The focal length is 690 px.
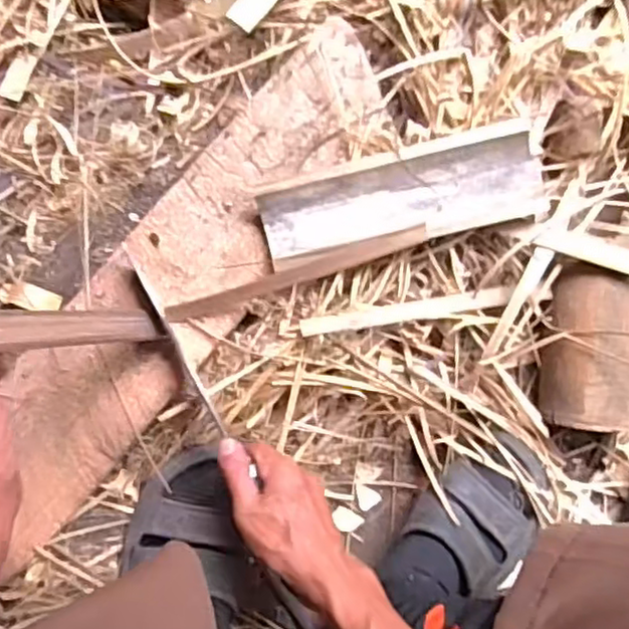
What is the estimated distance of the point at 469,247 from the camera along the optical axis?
1.986 feet

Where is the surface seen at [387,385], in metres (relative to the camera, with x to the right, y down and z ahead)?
(0.064, 0.062, 0.607)

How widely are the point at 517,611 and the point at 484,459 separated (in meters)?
0.163

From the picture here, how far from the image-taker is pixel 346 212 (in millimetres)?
587

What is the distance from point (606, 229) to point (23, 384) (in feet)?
1.705

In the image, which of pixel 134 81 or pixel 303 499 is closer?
pixel 303 499

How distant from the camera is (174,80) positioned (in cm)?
64.4

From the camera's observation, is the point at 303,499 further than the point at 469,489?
No

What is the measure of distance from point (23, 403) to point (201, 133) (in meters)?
0.291

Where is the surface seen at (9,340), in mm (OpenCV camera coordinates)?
(-175, 15, 394)

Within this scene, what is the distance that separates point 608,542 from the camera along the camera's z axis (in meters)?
0.464

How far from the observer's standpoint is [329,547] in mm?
495

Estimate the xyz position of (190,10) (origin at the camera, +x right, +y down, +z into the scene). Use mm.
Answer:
(-113, -274, 636)

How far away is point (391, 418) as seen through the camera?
24.41 inches

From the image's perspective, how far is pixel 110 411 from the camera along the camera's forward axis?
578 mm

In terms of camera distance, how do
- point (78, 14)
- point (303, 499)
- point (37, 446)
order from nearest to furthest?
point (303, 499)
point (37, 446)
point (78, 14)

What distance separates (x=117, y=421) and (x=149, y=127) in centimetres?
26.7

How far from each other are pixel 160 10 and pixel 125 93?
8.0 centimetres

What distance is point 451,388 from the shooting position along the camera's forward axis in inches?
24.23

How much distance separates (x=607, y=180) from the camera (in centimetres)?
61.8

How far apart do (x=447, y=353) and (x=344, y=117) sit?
0.736 feet

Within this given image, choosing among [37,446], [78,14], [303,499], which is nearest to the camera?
[303,499]
